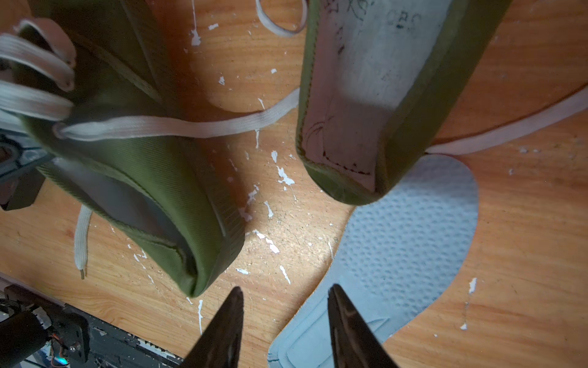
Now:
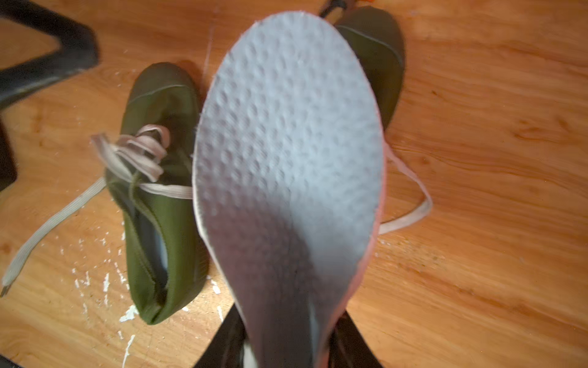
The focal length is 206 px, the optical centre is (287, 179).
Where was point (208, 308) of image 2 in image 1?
[269, 268]
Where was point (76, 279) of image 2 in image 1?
[134, 253]
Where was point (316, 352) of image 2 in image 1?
moved
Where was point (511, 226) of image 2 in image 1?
out of view
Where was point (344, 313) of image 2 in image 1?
on the gripper
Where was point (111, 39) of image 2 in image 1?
out of view
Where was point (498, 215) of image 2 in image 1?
out of view
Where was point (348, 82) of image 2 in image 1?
moved
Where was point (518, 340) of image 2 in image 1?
out of view
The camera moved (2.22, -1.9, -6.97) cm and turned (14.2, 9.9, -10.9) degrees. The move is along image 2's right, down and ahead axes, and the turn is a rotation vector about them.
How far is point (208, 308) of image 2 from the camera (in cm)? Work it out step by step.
Match in image 1: (269, 268)
Lens distortion: small, but non-square pixels can throw off triangulation
Depth ≈ 24.1 cm
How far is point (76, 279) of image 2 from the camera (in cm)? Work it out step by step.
Match in image 1: (134, 253)
Lens distortion: small, but non-square pixels can throw off triangulation
Depth ≈ 26.6 cm
